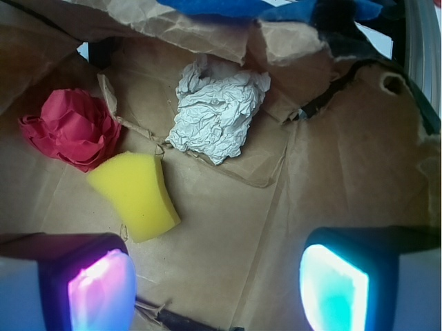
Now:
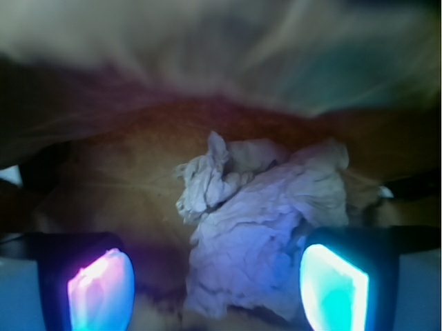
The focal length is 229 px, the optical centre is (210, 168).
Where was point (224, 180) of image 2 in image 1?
[200, 78]
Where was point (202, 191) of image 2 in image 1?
[187, 81]
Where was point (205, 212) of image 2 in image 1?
[186, 93]
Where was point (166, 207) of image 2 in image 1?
[170, 94]
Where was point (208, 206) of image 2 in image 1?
[189, 90]
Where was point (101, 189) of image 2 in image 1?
[135, 74]
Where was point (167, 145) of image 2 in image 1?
[179, 54]
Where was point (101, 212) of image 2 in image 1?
[132, 87]
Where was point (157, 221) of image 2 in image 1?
[163, 101]
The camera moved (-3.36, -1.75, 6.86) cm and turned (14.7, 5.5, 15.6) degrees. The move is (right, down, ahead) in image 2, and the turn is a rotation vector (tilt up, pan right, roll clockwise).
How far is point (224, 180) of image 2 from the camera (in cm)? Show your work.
Match in image 1: (200, 78)
Lens distortion: small
Corrected for the turn = (200, 78) rotated by (-14.7, -5.5, -15.6) degrees = (164, 148)
Parallax in x = 164 − 224 = -60 px
Pixels from centre = 164 − 210 = -46 px
Depth = (focal length × move right − pixels from centre × move ahead) / parallax = (229 × (-3.36) − (-46) × 6.86) / (-60) = (-769.44 − (-315.56)) / (-60) = -453.88 / (-60) = 7.6 cm
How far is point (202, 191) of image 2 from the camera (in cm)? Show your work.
Match in image 1: (187, 81)
Lens distortion: small
Corrected for the turn = (187, 81) rotated by (-14.7, -5.5, -15.6) degrees = (153, 154)
Parallax in x = 153 − 202 = -49 px
Pixels from centre = 153 − 210 = -57 px
Depth = (focal length × move right − pixels from centre × move ahead) / parallax = (229 × (-3.36) − (-57) × 6.86) / (-49) = (-769.44 − (-391.02)) / (-49) = -378.42 / (-49) = 7.7 cm
